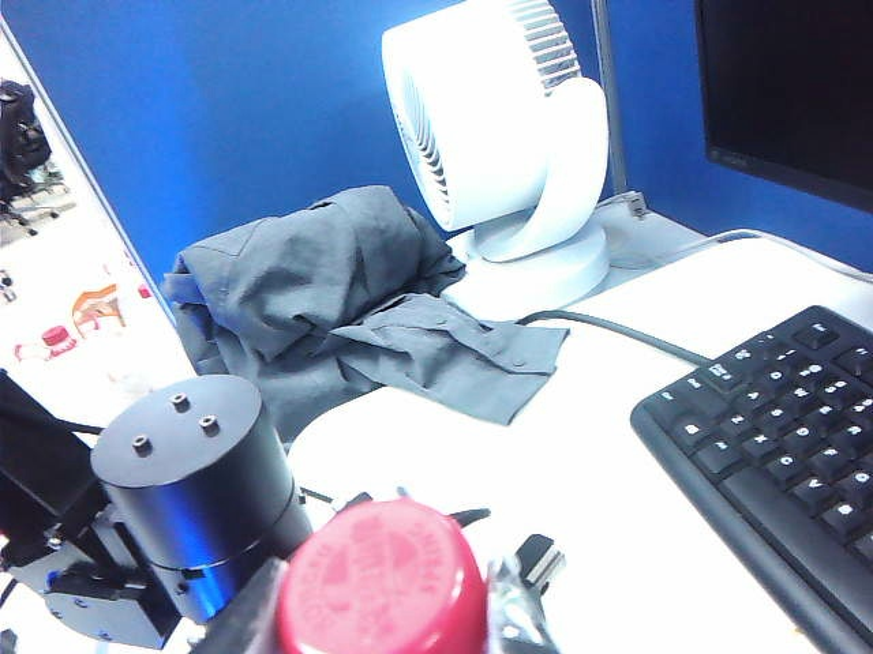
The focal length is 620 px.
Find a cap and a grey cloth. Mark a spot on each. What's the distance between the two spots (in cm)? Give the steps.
Cap: pixel (383, 579), depth ≈ 8.8 cm
Grey cloth: pixel (343, 301), depth ≈ 52.6 cm
Gap across the image ≈ 9.6 cm
Depth gap = 52.6 − 8.8 = 43.8 cm
Total distance = √(gap across the image² + depth gap²) = √(9.6² + 43.8²) = 44.8 cm
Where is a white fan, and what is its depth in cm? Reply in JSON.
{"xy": [505, 151], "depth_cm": 51.9}
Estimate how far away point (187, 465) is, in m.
0.196
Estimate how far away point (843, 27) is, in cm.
27.2
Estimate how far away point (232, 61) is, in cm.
56.5
